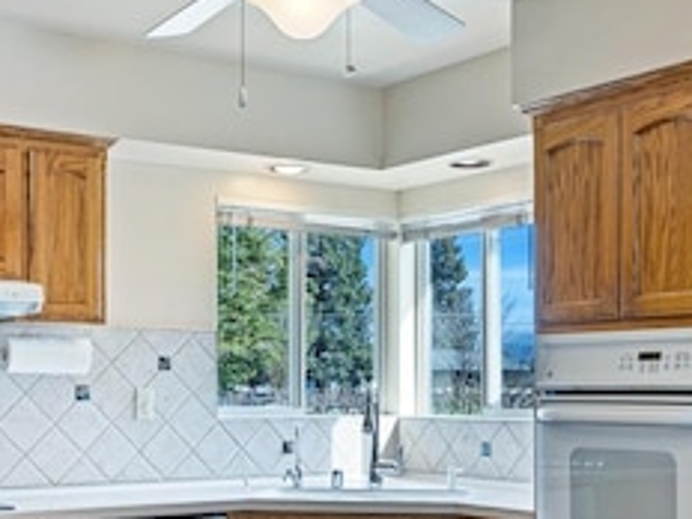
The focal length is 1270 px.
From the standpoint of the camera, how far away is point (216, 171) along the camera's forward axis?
476 cm

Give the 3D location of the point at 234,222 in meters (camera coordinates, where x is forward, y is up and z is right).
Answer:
(4.86, 0.13, -0.42)

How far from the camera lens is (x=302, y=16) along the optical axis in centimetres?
269

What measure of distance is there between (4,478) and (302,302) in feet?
4.62

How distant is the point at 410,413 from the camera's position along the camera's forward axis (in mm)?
5029

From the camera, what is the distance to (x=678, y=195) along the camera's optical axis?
10.7 ft

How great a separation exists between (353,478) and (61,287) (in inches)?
54.5

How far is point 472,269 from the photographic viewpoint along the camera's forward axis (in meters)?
4.90

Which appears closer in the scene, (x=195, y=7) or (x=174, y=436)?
(x=195, y=7)

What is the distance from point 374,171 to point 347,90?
31cm

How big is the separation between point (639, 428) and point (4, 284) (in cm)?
188

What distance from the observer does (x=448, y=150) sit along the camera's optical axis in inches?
177

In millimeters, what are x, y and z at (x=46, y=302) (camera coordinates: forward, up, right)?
(3958, -137, -930)

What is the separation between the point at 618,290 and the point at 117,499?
1644 millimetres

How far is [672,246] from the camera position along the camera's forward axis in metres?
3.25

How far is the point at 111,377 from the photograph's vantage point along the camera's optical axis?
4.40 meters

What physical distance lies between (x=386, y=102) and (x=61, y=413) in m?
1.65

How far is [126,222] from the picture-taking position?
4.55m

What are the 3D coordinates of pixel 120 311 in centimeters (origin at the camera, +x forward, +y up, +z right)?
(448, -19, -79)

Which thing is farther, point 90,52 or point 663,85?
point 90,52
